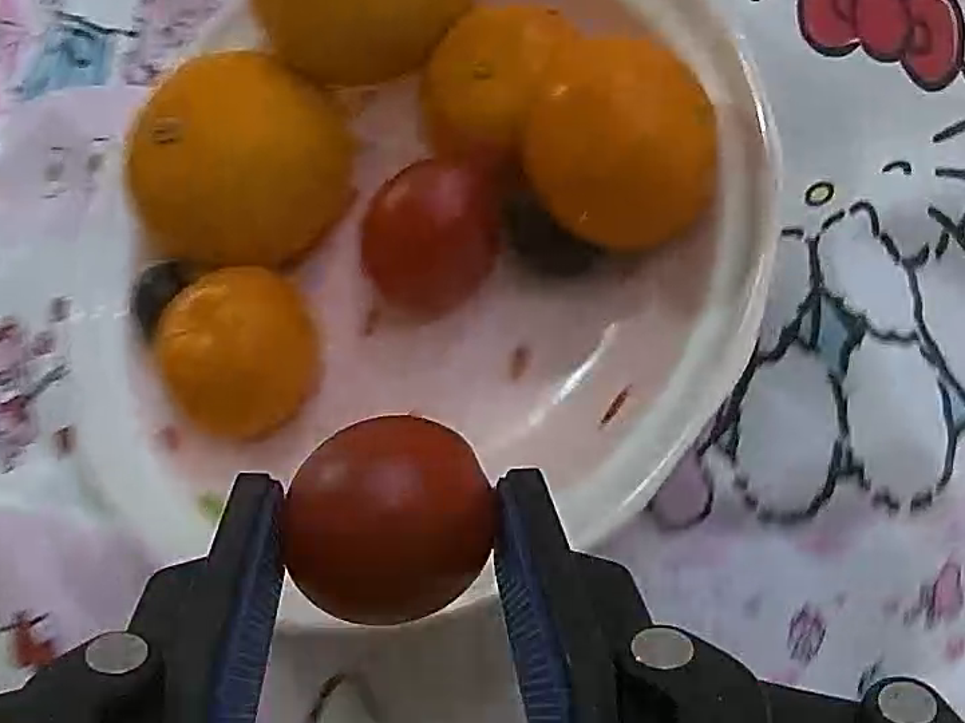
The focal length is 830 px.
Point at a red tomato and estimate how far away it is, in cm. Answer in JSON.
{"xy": [388, 517], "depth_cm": 11.1}
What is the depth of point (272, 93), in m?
0.205
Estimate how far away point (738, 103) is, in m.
0.162
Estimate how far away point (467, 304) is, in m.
0.204
